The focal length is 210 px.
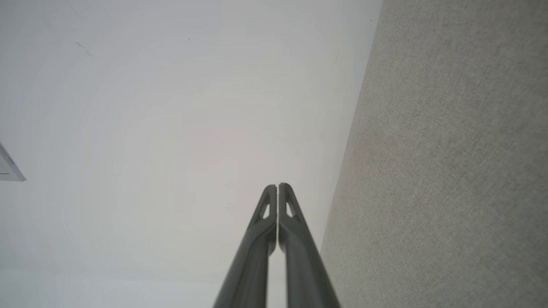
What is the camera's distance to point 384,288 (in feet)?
0.807

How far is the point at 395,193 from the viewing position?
0.756 ft

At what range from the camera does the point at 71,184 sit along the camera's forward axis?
22.12 inches

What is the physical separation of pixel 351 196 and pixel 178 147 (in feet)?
1.397

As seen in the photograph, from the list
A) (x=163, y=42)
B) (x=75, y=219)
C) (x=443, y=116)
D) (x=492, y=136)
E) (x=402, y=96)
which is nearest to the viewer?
(x=492, y=136)

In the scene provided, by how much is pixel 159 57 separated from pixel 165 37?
43 millimetres

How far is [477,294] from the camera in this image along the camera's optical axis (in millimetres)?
136

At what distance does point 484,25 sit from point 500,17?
1.1 cm

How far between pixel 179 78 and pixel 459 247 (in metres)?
0.534

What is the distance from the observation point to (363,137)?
0.326 m

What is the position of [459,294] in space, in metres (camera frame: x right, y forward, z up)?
(0.138, 0.150, -0.105)

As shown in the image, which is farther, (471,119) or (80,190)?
(80,190)

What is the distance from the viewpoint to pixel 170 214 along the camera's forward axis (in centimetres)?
61.8

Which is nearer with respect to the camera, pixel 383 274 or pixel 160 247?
pixel 383 274

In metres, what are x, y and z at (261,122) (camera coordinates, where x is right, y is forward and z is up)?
(-0.030, 0.523, 0.076)

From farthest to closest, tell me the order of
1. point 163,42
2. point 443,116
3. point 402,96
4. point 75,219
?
point 75,219
point 163,42
point 402,96
point 443,116

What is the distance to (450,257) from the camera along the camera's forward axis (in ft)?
0.518

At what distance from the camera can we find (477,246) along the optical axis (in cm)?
13.7

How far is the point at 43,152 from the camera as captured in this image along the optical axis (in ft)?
1.706

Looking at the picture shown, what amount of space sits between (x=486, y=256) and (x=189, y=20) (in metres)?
0.555

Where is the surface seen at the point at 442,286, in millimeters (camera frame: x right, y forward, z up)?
(136, 165, -108)

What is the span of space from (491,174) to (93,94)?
2.219ft

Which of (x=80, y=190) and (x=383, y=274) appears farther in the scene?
(x=80, y=190)
